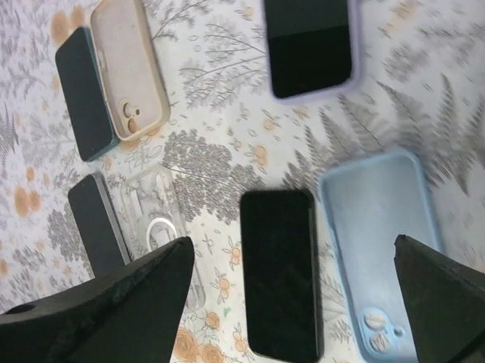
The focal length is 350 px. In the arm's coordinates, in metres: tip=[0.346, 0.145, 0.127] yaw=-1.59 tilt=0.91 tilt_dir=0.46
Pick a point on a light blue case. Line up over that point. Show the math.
Light blue case: pixel (374, 189)
Going straight down, the gripper lands at: (380, 210)
Offset right in the picture ≈ -0.005 m
Offset up in the picture ≈ 0.015 m
Picture right, in the arm's axes = (cos(yaw), sin(yaw)) = (cos(-1.59), sin(-1.59)) = (-0.019, -1.000)
Picture up, in the arm's axes = (-sin(yaw), cos(yaw)) = (1.000, -0.019)
Move = offset right · picture right + offset up · picture up = -0.005 · (-0.019, -1.000) + 0.015 · (1.000, -0.019) = (0.015, 0.005) m
New position = tip + move = (0.346, 0.145) + (0.015, 0.005) = (0.361, 0.150) m
Distance to move = √(0.015² + 0.005²) = 0.016 m
Lined up already (within 0.02 m)? 0.016 < 0.02, so yes
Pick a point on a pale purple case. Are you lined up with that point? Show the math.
Pale purple case: pixel (335, 90)
Going straight down, the gripper lands at: (380, 210)
Offset right in the picture ≈ -0.031 m
Offset up in the picture ≈ 0.085 m
Picture right, in the arm's axes = (cos(yaw), sin(yaw)) = (cos(-1.59), sin(-1.59)) = (-0.019, -1.000)
Picture up, in the arm's axes = (-sin(yaw), cos(yaw)) = (1.000, -0.019)
Move = offset right · picture right + offset up · picture up = -0.031 · (-0.019, -1.000) + 0.085 · (1.000, -0.019) = (0.086, 0.029) m
New position = tip + move = (0.346, 0.145) + (0.086, 0.029) = (0.432, 0.174) m
Distance to move = √(0.086² + 0.029²) = 0.091 m
Lined up (within 0.02 m)? 0.091 ≥ 0.02, so no
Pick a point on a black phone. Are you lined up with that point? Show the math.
Black phone: pixel (278, 211)
Going straight down, the gripper lands at: (380, 210)
Offset right in the picture ≈ -0.085 m
Offset up in the picture ≈ -0.006 m
Picture right, in the arm's axes = (cos(yaw), sin(yaw)) = (cos(-1.59), sin(-1.59)) = (-0.019, -1.000)
Picture up, in the arm's axes = (-sin(yaw), cos(yaw)) = (1.000, -0.019)
Move = offset right · picture right + offset up · picture up = -0.085 · (-0.019, -1.000) + (-0.006) · (1.000, -0.019) = (-0.004, 0.085) m
New position = tip + move = (0.346, 0.145) + (-0.004, 0.085) = (0.342, 0.230) m
Distance to move = √((-0.004)² + 0.085²) = 0.085 m
Lined up (within 0.02 m)? 0.085 ≥ 0.02, so no
